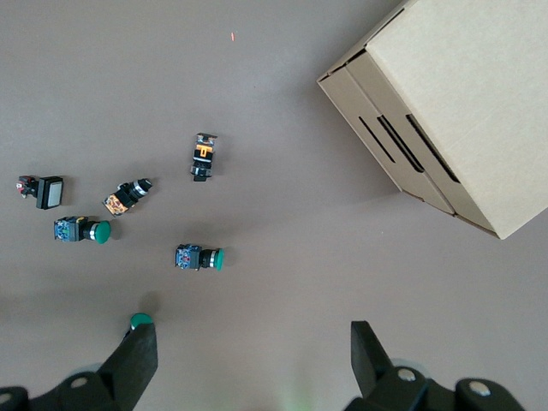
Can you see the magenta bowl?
No.
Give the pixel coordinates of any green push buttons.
(199, 256)
